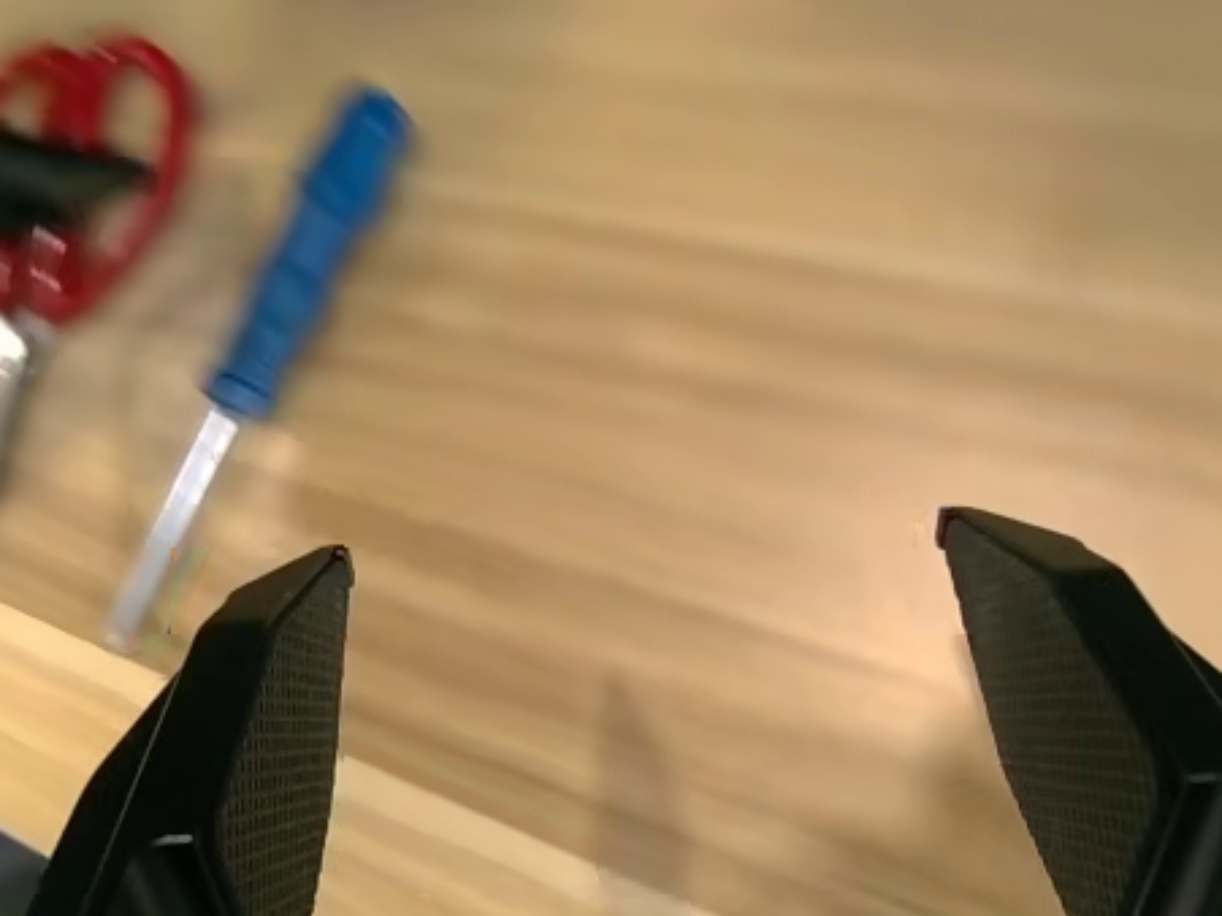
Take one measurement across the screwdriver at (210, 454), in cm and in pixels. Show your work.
Actual size ≈ 15.6 cm
Endpoints: (114, 648), (389, 98)
Size in pixels = sqrt((389 - 114)^2 + (648 - 98)^2) = 615 px
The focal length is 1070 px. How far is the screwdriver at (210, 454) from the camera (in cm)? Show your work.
Depth = focal length * actual size / size in pixels = 1070 * 15.6 / 615 = 27.1 cm
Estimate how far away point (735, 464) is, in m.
0.234
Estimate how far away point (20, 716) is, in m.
0.278
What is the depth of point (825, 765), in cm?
21.7
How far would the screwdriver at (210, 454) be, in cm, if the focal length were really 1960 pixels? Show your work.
Depth = focal length * actual size / size in pixels = 1960 * 15.6 / 615 = 49.7 cm
